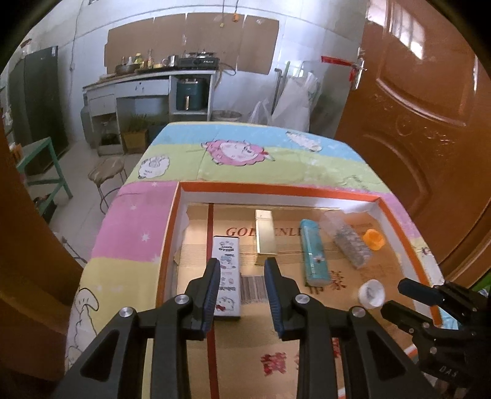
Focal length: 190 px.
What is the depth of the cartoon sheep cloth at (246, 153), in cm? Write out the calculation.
True size ≈ 12.1 cm
Edges: (206, 151), (270, 155)
Size in pixels = √((270 - 206)² + (155 - 151)²) = 64 px
Depth = focal length · true size / size in pixels = 190 · 12.1 / 64 = 35.9 cm
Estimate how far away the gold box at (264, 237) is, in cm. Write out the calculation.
True size ≈ 1.9 cm
Edges: (256, 237), (275, 237)
Size in pixels = 275 - 256 = 19 px
Depth = focal length · true size / size in pixels = 190 · 1.9 / 19 = 19.0 cm
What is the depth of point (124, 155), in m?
1.47
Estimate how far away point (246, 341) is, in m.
0.12
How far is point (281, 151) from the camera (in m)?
0.37
